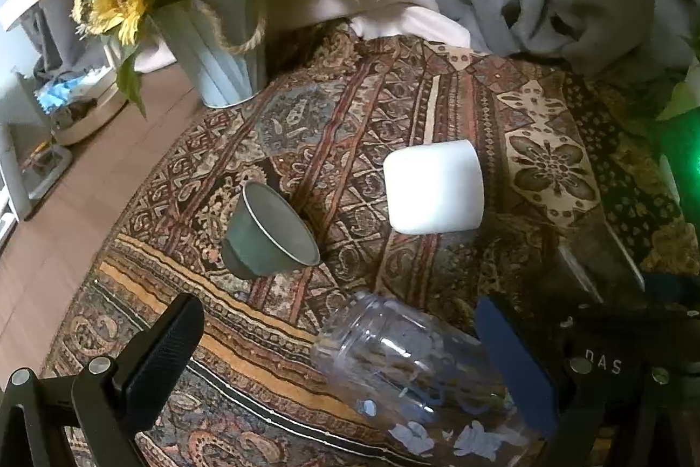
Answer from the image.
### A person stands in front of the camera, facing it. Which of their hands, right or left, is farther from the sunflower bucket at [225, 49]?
left

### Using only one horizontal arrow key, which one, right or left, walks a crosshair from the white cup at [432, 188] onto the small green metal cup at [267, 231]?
left

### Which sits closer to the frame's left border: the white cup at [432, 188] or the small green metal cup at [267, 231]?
the small green metal cup

